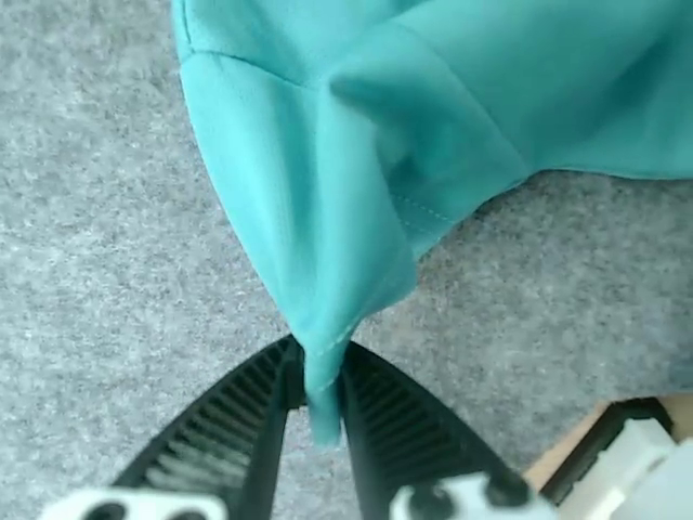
The point at <191, 88> is it farther from camera than the point at <678, 434>? Answer yes or no. no
Report the point-to-point distance between the point at <678, 434> and the point at <674, 477>. [cm] Answer in a sentence. They're about 2.9 centimetres apart.
How much distance separates the camera from the point at <7, 57>, in cm? Answer in a sentence. It's roughly 14.8 centimetres from the lens.
depth of the point at <567, 236>
[cm] Tell me briefly. Depth: 15.2 centimetres.
How far away does the point at <435, 360> sit from the point where this was shot, in cm? Tell me briefly. 17.1 centimetres from the camera.
Does the gap between the lens and the point at <674, 477> exceed 26 centimetres? Answer yes or no. no
how far away is the point at <191, 88> from the point at <192, 224>
[cm] Tell me briefly. Around 4.4 centimetres, point to point.
